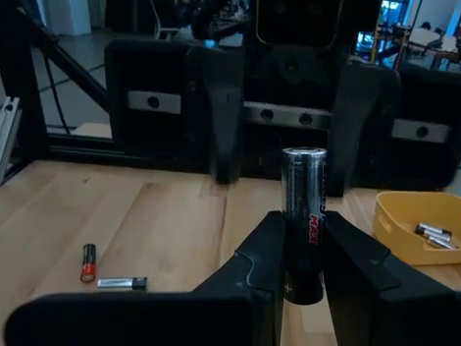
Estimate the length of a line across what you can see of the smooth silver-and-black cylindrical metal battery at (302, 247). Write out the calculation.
Real span: about 5.0 cm
Opposite edges: (301, 304), (304, 148)
Apparent span = sqrt((304 - 301)^2 + (304 - 148)^2) = 156 px
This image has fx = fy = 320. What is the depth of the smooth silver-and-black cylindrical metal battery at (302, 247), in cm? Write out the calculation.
Distance = focal length * real span / apparent span = 320 * 5.0 / 156 = 10.3 cm
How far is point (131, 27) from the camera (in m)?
5.17
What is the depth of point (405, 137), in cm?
16.7
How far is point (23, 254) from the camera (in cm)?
36.5
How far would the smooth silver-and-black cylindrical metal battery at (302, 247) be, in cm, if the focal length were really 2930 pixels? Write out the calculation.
Distance = focal length * real span / apparent span = 2930 * 5.0 / 156 = 93.9 cm
